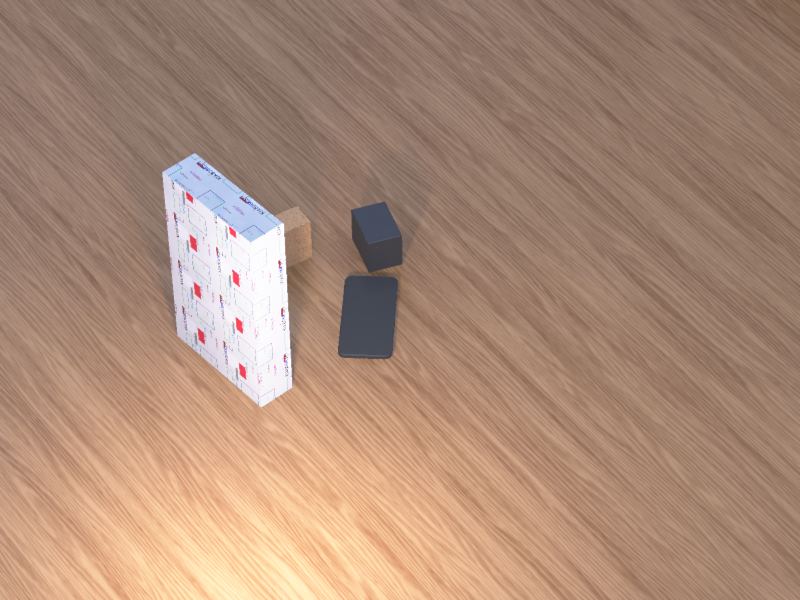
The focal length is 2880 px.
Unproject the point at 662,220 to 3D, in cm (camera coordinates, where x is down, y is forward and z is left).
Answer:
(-11.7, 424.3, -38.7)

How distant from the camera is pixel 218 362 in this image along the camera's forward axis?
13.200 ft

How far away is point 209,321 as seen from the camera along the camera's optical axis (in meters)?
3.979

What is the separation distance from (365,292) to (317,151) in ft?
1.047

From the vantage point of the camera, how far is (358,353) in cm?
404.7

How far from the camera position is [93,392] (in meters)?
4.011

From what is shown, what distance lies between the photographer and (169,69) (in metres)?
4.494

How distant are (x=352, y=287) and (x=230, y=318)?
27.5cm

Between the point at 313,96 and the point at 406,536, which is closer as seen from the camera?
the point at 406,536

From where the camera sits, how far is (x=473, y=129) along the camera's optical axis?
172.77 inches

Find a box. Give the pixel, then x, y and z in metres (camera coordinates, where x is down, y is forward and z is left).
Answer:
(228, 278), at (-0.029, 3.865, 0.230)

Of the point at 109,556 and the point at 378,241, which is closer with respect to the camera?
the point at 109,556

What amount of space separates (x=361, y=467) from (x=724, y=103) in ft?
3.027

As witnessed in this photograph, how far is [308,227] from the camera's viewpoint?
4.150m

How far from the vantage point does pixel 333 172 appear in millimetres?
4324

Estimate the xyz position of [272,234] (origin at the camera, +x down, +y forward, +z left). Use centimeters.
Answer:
(-8.6, 378.5, 16.8)

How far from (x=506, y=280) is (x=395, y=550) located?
529 millimetres

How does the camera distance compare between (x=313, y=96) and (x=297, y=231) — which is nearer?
(x=297, y=231)
